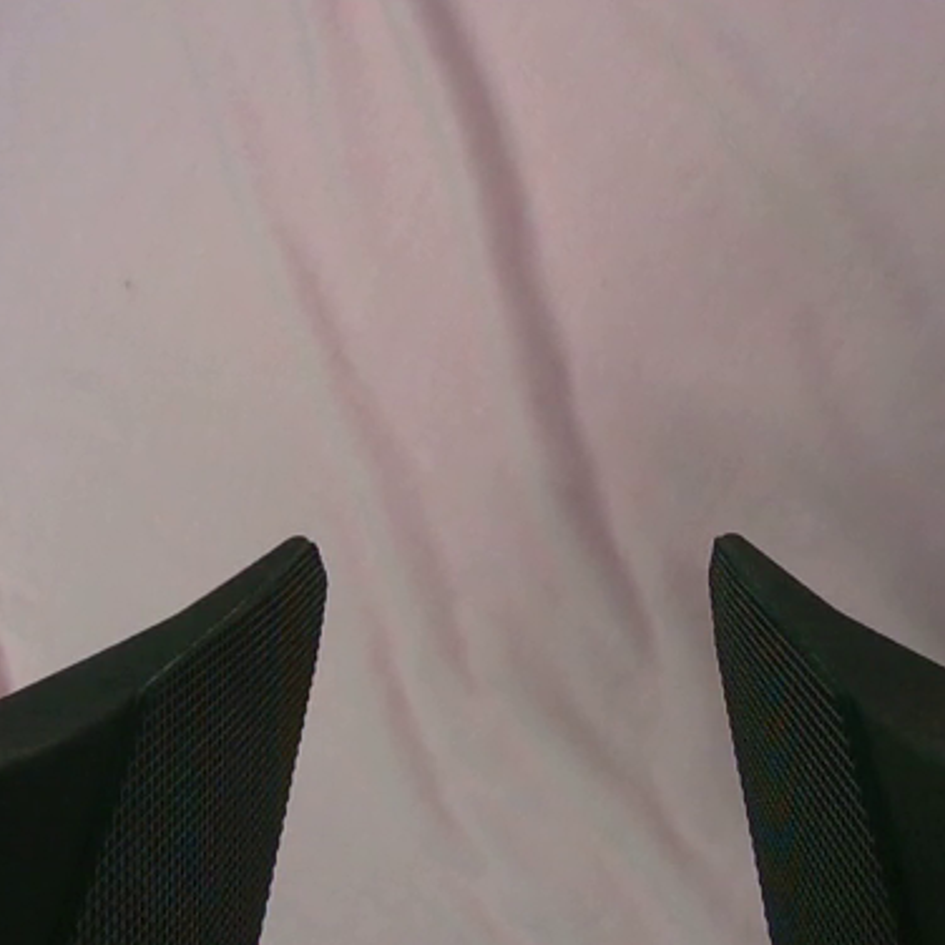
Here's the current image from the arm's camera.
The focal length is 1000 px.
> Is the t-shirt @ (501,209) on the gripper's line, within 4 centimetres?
yes
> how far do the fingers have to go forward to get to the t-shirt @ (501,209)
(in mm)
Around 109 millimetres forward.
